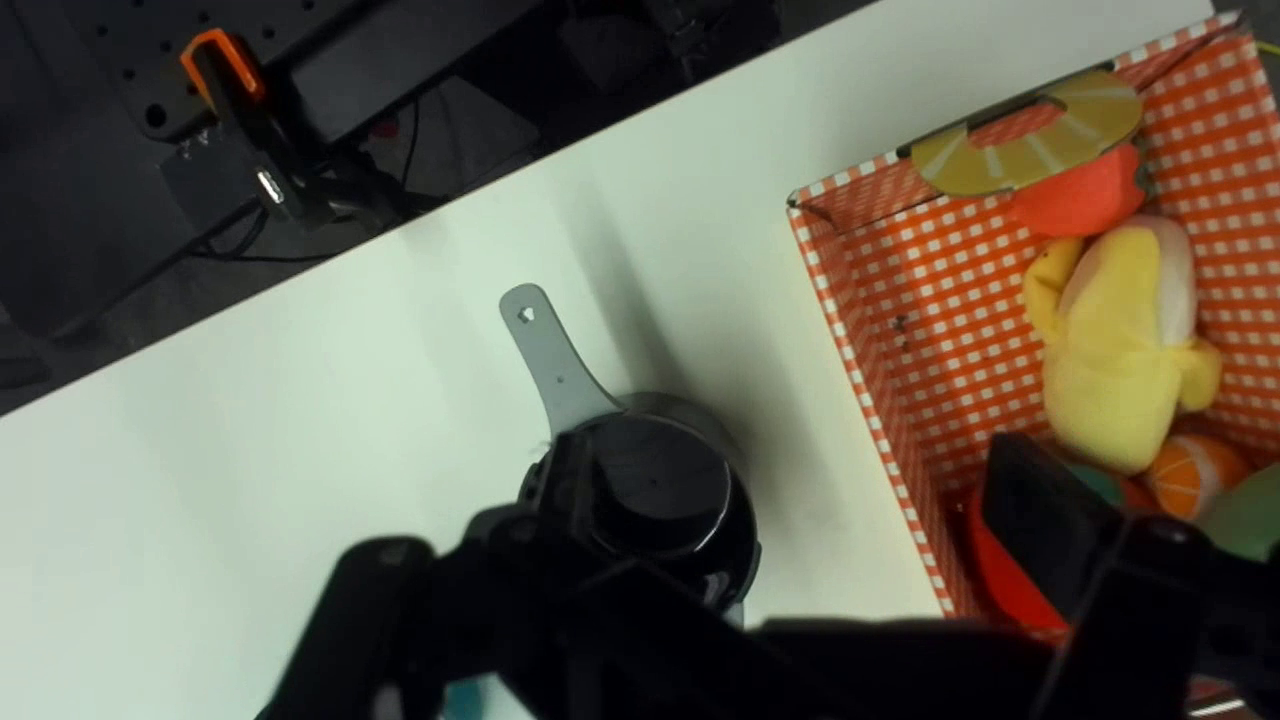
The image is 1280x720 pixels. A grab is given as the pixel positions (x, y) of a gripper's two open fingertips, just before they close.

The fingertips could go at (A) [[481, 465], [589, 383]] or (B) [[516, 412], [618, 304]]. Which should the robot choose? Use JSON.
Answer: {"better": "B", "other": "finger_hits_object"}

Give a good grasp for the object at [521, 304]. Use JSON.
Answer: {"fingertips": [[529, 386], [605, 330]]}

